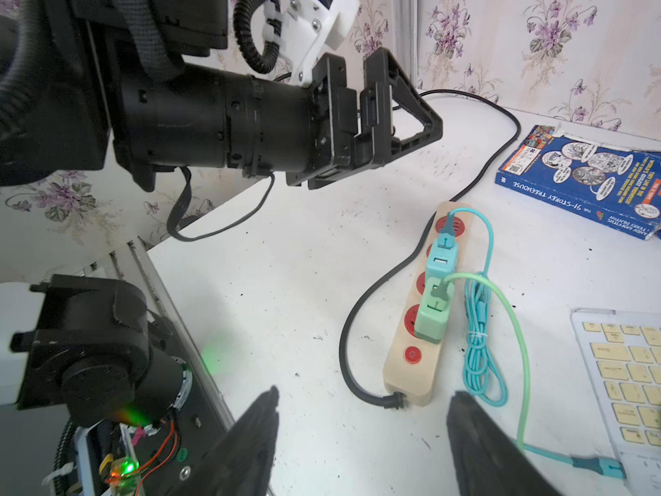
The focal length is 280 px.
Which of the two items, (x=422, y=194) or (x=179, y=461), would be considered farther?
(x=422, y=194)

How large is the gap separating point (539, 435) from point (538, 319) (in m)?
0.109

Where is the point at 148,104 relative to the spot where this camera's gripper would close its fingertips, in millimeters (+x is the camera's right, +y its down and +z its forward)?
(-107, -122, 65)

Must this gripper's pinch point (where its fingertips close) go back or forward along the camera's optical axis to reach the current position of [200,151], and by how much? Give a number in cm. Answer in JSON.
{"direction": "forward", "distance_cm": 8.6}

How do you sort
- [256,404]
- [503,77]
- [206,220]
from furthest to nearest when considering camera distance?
[503,77]
[206,220]
[256,404]

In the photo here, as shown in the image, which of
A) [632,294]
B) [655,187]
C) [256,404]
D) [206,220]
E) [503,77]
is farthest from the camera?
[503,77]

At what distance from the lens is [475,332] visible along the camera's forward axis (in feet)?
0.871

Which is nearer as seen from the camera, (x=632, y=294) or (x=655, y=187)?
(x=632, y=294)

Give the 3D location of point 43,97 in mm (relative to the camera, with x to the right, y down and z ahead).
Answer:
(-125, -62, 136)

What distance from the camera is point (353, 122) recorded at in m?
0.188

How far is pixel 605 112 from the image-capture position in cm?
47.9

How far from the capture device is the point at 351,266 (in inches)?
15.25

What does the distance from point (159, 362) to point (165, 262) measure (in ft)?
0.772

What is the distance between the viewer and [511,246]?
1.133 feet

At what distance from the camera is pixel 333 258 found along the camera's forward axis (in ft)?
1.327

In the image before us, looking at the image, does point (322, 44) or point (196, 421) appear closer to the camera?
point (322, 44)

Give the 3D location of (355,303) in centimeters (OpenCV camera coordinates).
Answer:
(3.3, 6.5, 34.8)

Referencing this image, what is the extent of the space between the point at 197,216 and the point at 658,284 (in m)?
0.708

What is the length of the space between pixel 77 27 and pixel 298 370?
29.1 centimetres

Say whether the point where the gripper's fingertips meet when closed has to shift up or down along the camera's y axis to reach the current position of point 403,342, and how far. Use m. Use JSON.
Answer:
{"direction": "down", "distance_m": 0.038}

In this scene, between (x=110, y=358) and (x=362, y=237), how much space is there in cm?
30.1

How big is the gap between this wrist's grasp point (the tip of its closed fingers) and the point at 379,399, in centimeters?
19.2

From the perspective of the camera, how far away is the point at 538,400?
0.775ft

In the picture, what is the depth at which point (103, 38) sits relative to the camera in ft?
0.482

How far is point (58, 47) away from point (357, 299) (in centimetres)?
30.2

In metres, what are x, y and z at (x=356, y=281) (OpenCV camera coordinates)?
(0.037, 0.041, 0.369)

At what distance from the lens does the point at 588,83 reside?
0.483m
